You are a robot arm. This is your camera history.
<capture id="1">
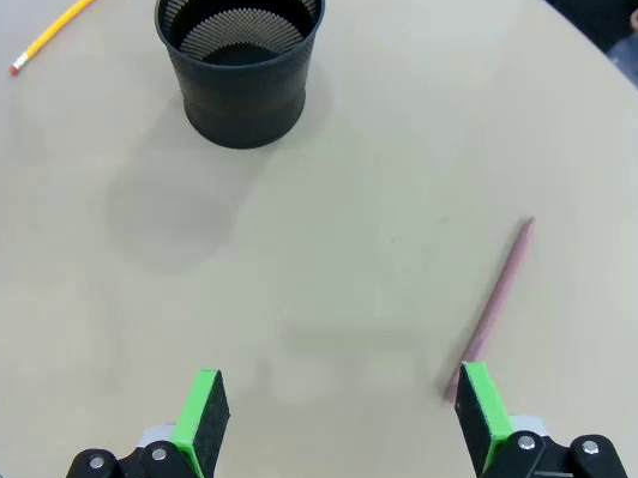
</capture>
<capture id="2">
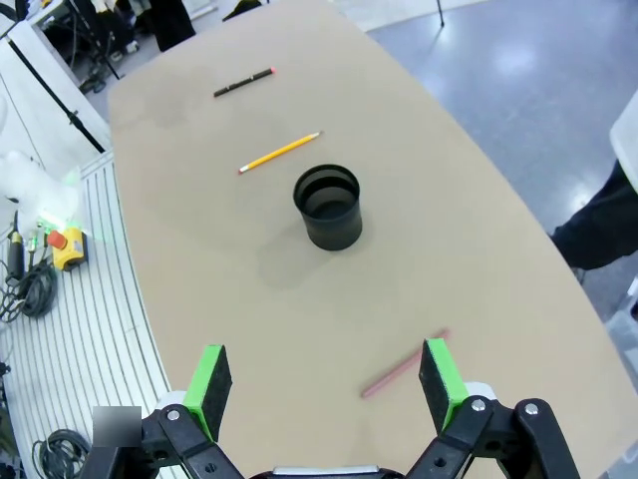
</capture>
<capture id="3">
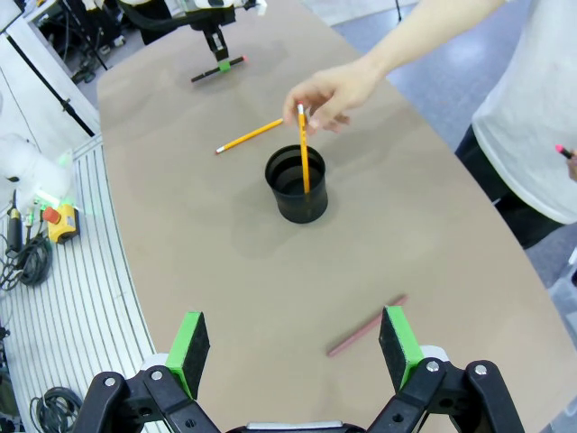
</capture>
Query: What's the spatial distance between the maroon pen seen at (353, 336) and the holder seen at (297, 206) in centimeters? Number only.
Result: 20.1
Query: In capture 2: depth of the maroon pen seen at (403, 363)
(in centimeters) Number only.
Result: 44.6
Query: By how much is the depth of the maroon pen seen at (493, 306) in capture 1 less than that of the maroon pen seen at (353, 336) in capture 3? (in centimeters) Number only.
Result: 16.0
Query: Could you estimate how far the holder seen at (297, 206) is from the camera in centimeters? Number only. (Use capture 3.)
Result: 46.0
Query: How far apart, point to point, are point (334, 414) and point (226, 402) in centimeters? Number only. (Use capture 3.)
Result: 15.7
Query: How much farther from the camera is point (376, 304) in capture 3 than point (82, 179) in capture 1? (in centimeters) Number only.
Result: 19.3
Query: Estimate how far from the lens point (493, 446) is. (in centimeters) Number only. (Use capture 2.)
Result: 9.1
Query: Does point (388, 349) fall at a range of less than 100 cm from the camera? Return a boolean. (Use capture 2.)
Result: True
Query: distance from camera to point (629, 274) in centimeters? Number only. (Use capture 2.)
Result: 123.5
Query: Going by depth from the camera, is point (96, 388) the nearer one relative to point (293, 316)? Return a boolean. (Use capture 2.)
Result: False
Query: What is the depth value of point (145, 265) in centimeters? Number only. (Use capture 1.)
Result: 25.7
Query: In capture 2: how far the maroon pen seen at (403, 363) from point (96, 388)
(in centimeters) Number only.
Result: 62.5
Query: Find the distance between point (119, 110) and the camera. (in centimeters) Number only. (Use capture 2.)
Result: 72.7
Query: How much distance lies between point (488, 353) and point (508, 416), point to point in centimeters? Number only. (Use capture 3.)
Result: 43.0
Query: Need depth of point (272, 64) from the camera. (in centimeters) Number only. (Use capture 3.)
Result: 66.3
